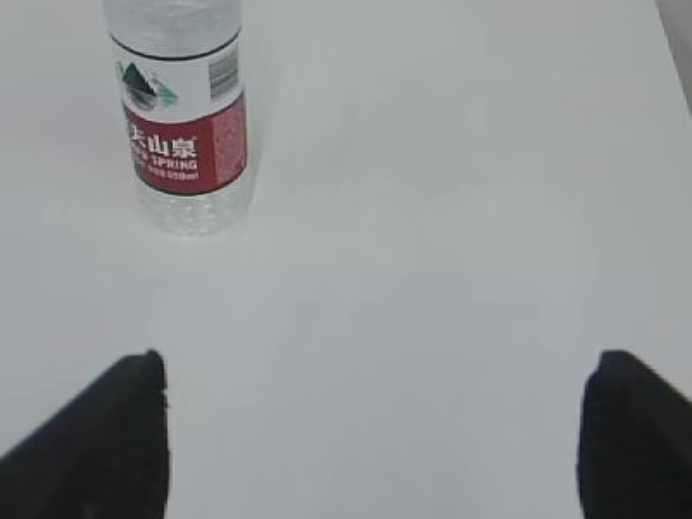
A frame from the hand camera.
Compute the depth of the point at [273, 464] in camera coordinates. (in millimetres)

about 394mm

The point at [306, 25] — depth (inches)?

about 24.6in

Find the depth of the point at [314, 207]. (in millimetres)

about 503mm

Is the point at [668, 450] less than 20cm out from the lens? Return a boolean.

true

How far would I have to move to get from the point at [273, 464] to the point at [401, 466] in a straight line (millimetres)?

about 58mm

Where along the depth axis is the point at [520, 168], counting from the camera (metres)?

about 0.533m

